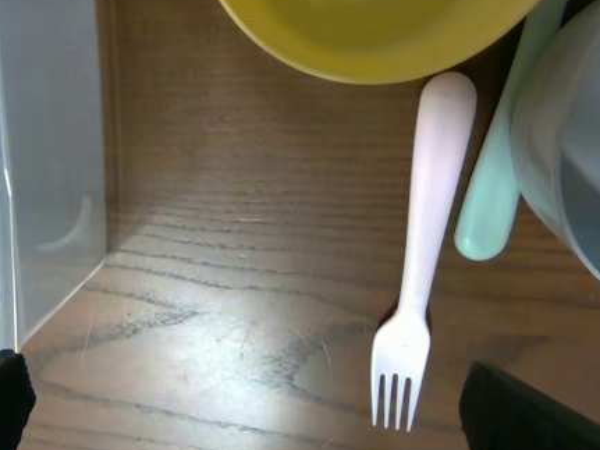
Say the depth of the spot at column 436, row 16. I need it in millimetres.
182 millimetres.
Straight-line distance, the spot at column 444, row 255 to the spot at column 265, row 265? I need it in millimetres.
81 millimetres.
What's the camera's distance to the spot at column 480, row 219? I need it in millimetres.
199 millimetres.
